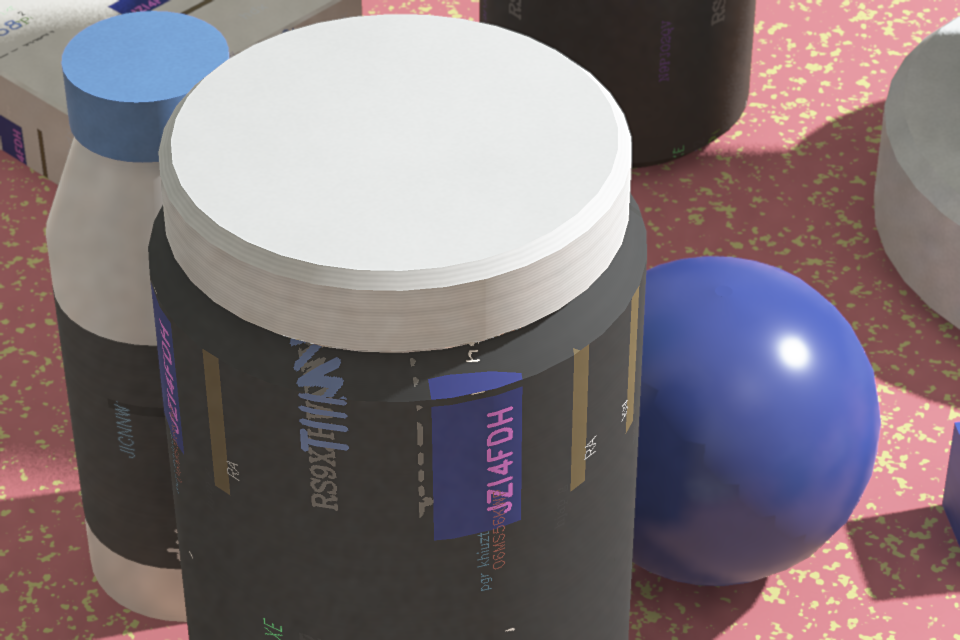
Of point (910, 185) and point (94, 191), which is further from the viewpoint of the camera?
point (910, 185)

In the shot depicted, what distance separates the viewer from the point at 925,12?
69.7cm

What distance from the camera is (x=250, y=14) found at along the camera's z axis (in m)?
0.648

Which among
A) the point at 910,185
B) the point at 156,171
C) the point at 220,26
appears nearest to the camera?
the point at 156,171

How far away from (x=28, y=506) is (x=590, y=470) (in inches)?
7.48

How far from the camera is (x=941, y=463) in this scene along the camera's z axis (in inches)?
21.80

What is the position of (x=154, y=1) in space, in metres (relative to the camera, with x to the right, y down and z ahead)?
(-0.084, -0.082, 0.653)

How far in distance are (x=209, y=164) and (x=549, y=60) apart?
5.8cm

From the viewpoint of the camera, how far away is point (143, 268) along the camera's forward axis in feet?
1.515

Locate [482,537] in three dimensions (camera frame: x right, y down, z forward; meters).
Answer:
(0.000, 0.033, 0.386)

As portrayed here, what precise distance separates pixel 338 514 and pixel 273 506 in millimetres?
11

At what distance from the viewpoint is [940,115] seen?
0.596 meters

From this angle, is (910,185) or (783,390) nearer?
(783,390)

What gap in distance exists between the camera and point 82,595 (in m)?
0.523

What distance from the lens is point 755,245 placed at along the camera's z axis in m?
0.615

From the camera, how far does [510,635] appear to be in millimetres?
402

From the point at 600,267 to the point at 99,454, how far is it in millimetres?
154
